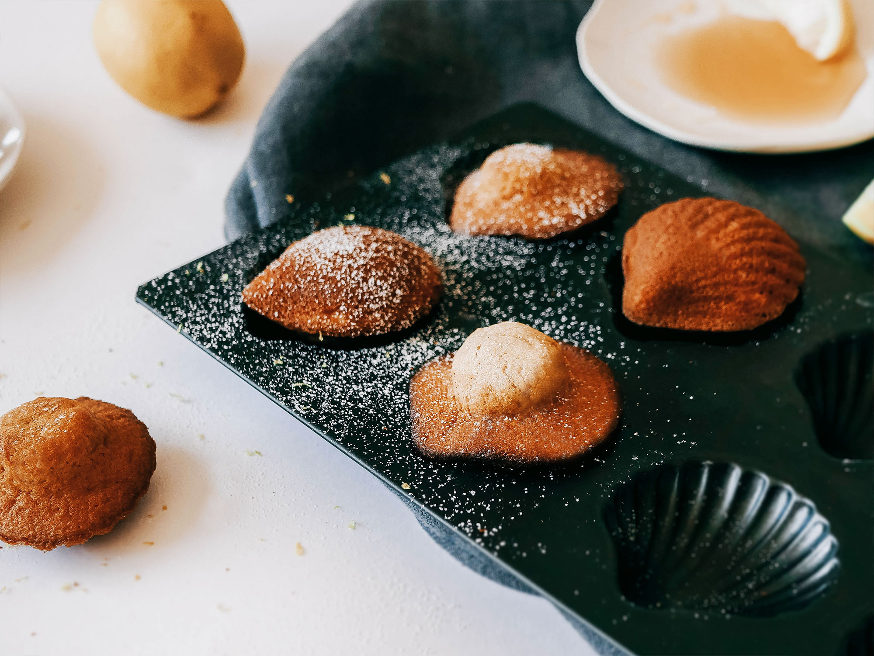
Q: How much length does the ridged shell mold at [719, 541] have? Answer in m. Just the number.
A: 0.072
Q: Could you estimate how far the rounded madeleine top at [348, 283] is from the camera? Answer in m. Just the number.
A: 0.426
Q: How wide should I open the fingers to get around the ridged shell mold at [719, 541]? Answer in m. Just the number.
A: 0.046
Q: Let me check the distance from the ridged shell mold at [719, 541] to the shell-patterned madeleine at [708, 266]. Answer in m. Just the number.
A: 0.102
